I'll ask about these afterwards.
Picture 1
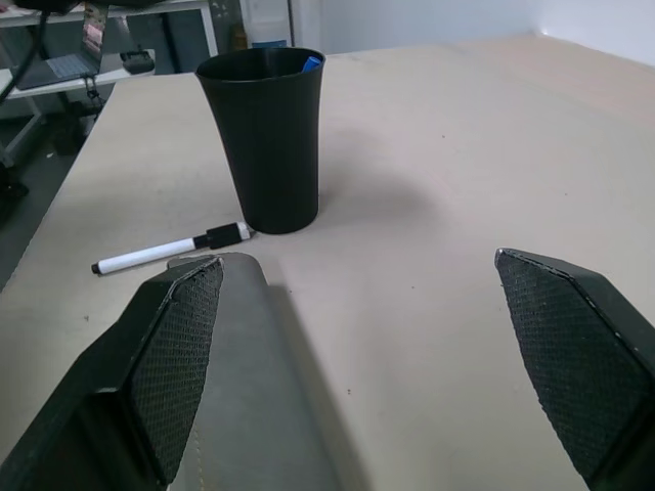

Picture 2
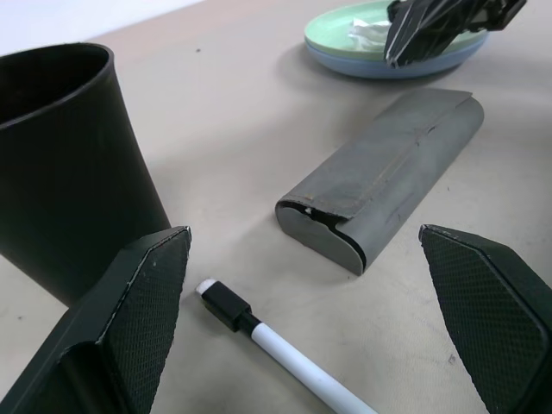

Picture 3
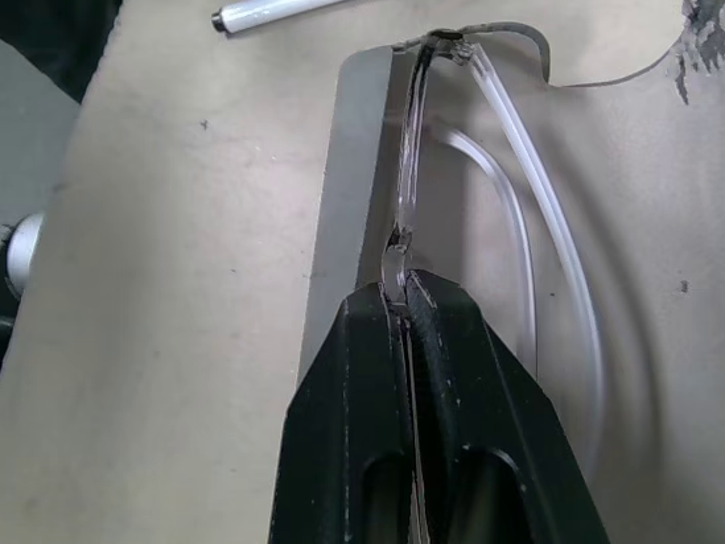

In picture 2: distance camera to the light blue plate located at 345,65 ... 32.1 cm
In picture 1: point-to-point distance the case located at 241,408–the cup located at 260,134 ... 16.0 cm
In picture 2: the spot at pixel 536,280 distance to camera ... 6.6 cm
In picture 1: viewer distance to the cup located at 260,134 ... 24.9 cm
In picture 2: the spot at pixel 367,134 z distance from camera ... 22.1 cm
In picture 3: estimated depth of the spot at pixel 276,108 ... 17.9 cm
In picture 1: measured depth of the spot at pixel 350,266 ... 27.4 cm
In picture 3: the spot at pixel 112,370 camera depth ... 16.6 cm
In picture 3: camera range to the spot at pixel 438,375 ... 6.7 cm
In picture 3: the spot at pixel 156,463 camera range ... 14.9 cm
